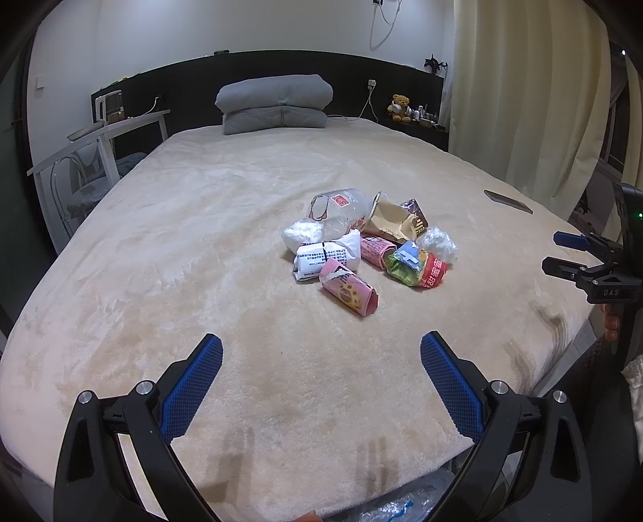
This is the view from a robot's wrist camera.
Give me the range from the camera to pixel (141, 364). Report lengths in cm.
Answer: Roughly 17.0 cm
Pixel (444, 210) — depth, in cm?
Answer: Roughly 45.7 cm
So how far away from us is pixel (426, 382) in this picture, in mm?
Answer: Roughly 201 mm
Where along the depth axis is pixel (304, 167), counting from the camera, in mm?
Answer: Roughly 599 mm
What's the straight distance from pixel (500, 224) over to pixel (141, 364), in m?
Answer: Roughly 0.646 m
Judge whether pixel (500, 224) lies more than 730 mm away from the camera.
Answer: No
